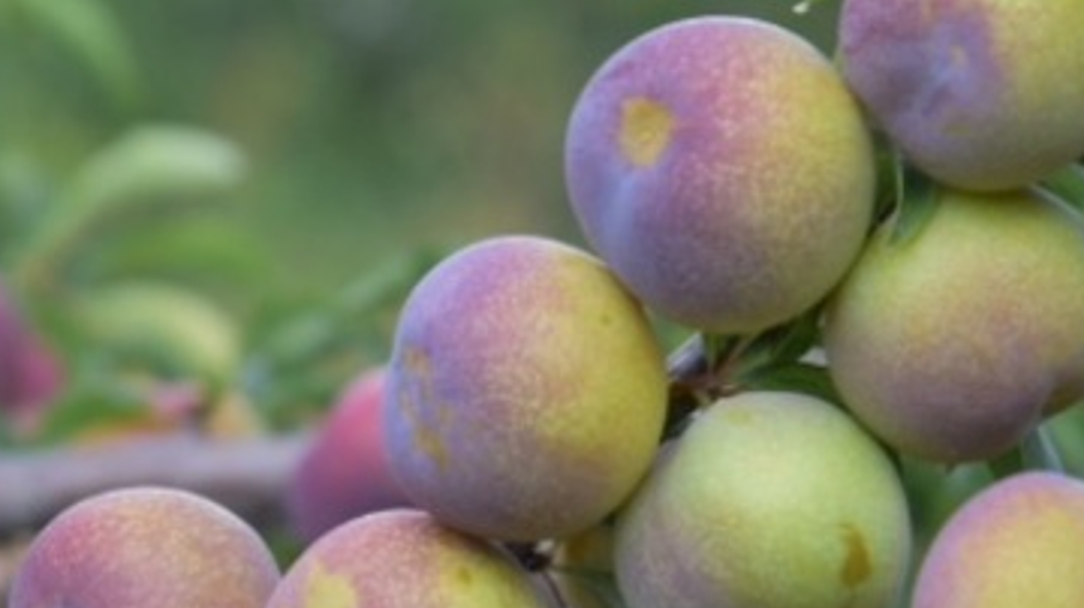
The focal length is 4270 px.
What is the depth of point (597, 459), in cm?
59.2
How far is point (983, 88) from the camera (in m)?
0.578
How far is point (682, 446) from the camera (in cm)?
59.9
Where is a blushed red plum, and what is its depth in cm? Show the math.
Position in the image: (721, 173)
Edges: (627, 46), (817, 302)
Apparent span = √((817 - 627)² + (302 - 46)²) = 319 px
Real span ≈ 4.4 cm
Distance from the camera = focal length × real span / apparent span = 4270 × 4.4 / 319 = 58.9 cm
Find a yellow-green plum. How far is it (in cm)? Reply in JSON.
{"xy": [1064, 603], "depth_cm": 58.5}
